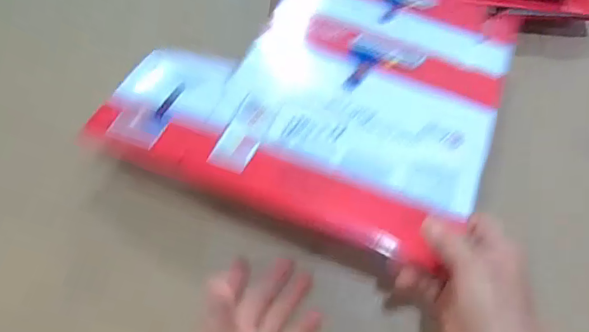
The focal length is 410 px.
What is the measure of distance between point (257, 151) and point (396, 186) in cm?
11.9

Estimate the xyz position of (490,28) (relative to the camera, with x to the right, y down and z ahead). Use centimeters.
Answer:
(20.4, -14.3, 40.6)

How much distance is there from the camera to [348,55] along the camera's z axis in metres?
0.394

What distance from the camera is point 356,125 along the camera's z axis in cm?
35.4

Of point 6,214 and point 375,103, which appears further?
point 6,214

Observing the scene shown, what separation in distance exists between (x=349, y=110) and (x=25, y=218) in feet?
1.539

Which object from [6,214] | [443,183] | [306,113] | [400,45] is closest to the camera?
[443,183]

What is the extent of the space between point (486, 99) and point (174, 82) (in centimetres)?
28.9

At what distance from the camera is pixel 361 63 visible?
389mm

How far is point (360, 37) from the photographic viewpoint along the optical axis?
406 mm

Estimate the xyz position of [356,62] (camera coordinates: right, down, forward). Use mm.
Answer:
(60, -100, 390)

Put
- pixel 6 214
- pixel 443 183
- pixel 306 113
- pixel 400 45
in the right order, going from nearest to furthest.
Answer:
pixel 443 183
pixel 306 113
pixel 400 45
pixel 6 214

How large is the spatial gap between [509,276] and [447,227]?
0.182ft

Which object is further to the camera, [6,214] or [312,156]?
[6,214]

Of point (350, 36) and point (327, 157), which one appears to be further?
point (350, 36)

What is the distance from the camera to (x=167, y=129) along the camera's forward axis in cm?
36.9

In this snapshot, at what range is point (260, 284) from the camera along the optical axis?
0.355 meters

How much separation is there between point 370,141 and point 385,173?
1.25 inches

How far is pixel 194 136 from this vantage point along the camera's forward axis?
36.3 centimetres

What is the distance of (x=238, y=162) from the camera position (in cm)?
34.6

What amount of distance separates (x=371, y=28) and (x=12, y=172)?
0.500 meters

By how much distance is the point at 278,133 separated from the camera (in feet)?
1.158

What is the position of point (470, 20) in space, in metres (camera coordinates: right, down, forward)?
(0.187, -0.154, 0.414)
